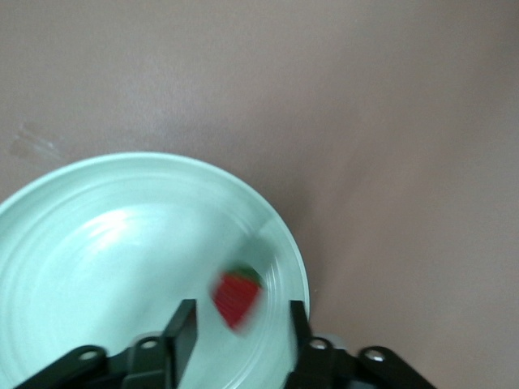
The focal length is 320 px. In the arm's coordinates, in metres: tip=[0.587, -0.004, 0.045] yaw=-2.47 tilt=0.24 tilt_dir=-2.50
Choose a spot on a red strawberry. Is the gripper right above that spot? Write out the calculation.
Red strawberry: at (238, 288)
Where the gripper would land: (232, 291)
Gap right in the image: about 0.004 m
Gap up in the image: about 0.002 m
Image right, in the arm's axes = (cos(yaw), sin(yaw)) = (cos(-2.47), sin(-2.47)) = (-0.783, -0.622)
Image up, in the arm's axes = (-sin(yaw), cos(yaw)) = (0.622, -0.783)
Move = gap right * image right + gap up * image up = 0.004 * (-0.783, -0.622) + 0.002 * (0.622, -0.783) = (-0.002, -0.004) m
Target = tip + move = (0.587, -0.004) + (-0.002, -0.004) = (0.585, -0.008) m
Distance to move = sqrt((-0.002)^2 + (-0.004)^2) = 0.004 m
Lined up (within 0.02 m)? 0.004 < 0.02, so yes
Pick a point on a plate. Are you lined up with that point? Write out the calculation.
Plate: at (116, 237)
Where the gripper would land: (232, 291)
Gap right in the image: about -0.069 m
Gap up in the image: about 0.037 m
Image right, in the arm's axes = (cos(yaw), sin(yaw)) = (cos(-2.47), sin(-2.47)) = (-0.783, -0.622)
Image up, in the arm's axes = (-sin(yaw), cos(yaw)) = (0.622, -0.783)
Move = gap right * image right + gap up * image up = -0.069 * (-0.783, -0.622) + 0.037 * (0.622, -0.783) = (0.077, 0.014) m
Target = tip + move = (0.587, -0.004) + (0.077, 0.014) = (0.664, 0.010) m
Distance to move = sqrt(0.077^2 + 0.014^2) = 0.078 m
Lined up (within 0.02 m)? 0.078 >= 0.02, so no
